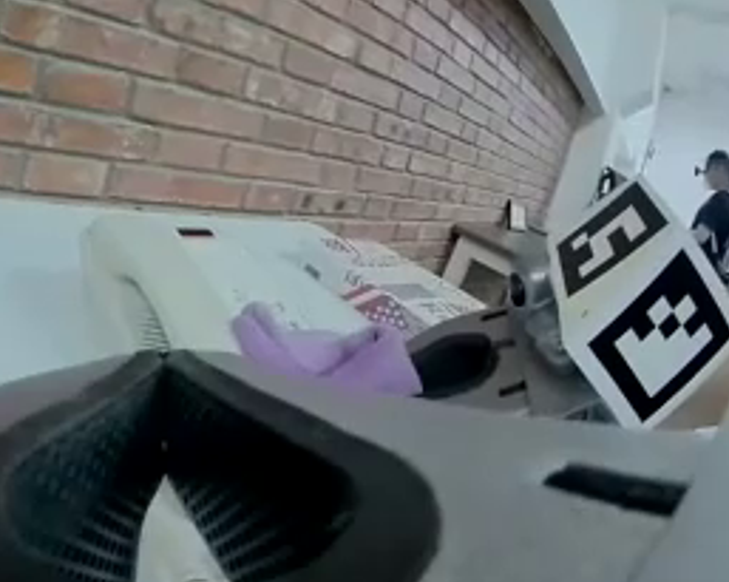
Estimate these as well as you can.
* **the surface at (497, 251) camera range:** 55.8 inches.
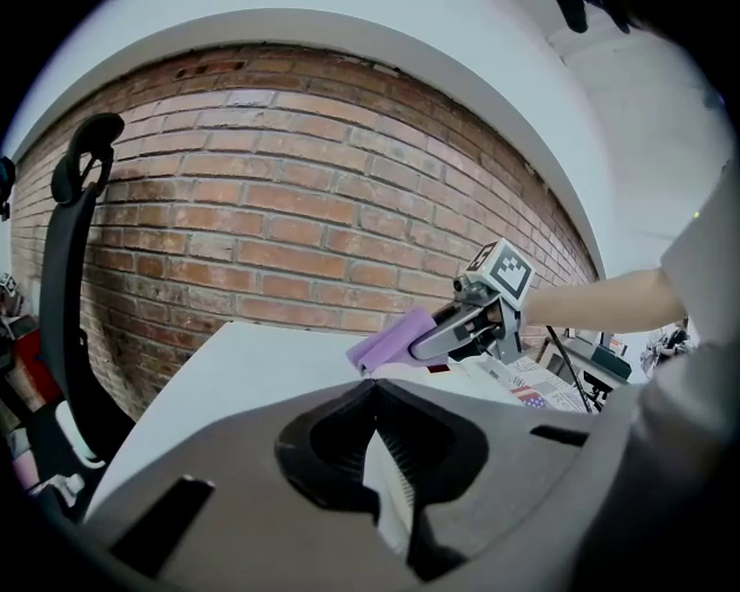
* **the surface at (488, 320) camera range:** 7.9 inches.
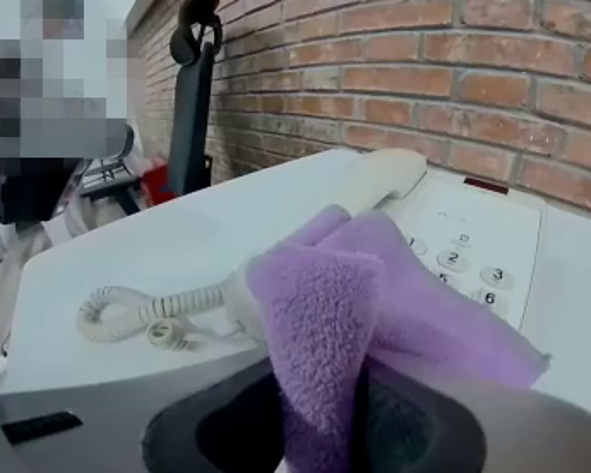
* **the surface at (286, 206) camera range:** 13.5 inches.
